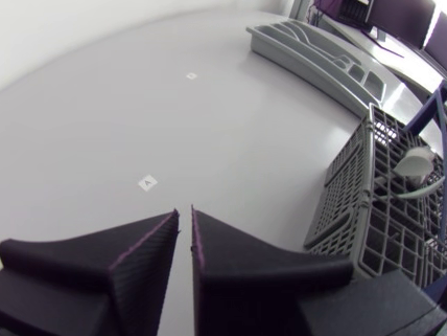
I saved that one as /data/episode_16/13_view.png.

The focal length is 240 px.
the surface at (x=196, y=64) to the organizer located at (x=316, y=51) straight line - 0.286 m
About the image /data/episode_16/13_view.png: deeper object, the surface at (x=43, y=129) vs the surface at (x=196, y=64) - the surface at (x=196, y=64)
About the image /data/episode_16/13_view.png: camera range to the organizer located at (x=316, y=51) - 0.482 m
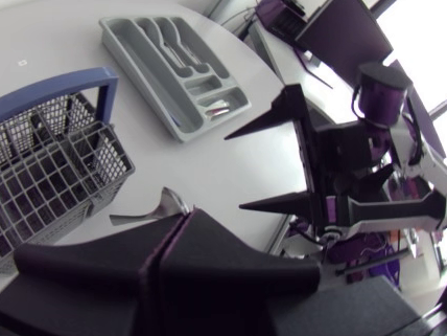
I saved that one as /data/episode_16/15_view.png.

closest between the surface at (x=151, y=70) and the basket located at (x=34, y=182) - the basket located at (x=34, y=182)
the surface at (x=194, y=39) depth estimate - 0.612 m
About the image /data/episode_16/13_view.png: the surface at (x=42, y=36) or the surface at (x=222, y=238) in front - the surface at (x=222, y=238)
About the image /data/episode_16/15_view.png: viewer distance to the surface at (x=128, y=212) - 0.347 m
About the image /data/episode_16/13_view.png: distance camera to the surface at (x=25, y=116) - 0.271 m
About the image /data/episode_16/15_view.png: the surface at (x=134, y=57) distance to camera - 0.494 m
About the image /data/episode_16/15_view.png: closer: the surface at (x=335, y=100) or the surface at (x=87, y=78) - the surface at (x=87, y=78)
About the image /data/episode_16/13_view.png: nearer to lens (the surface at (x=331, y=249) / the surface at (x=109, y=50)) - the surface at (x=331, y=249)
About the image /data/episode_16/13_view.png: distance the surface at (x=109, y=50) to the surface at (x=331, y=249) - 0.519 m
